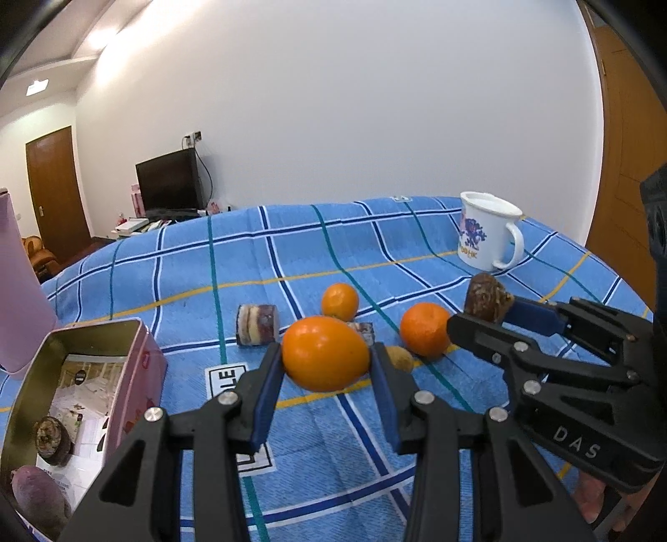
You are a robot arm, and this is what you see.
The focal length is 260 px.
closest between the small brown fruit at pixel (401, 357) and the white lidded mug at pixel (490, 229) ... small brown fruit
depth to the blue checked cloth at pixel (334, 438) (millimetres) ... 141
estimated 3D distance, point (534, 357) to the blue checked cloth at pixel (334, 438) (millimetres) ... 124
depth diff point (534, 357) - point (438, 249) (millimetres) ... -297
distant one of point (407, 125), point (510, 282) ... point (407, 125)
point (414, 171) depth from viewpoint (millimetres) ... 1113
